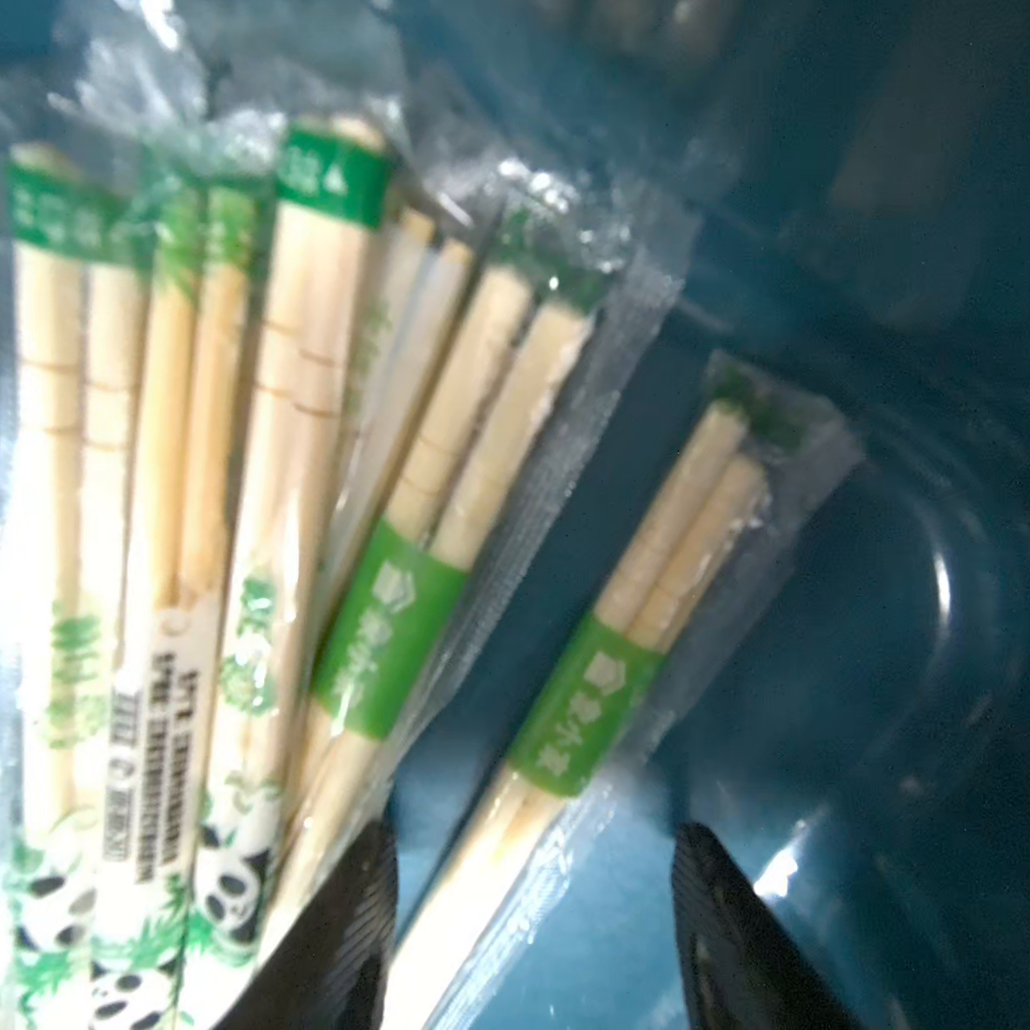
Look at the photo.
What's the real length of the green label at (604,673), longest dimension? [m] ~0.025 m
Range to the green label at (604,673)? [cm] ~7.8 cm
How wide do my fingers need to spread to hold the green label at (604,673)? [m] ~0.012 m
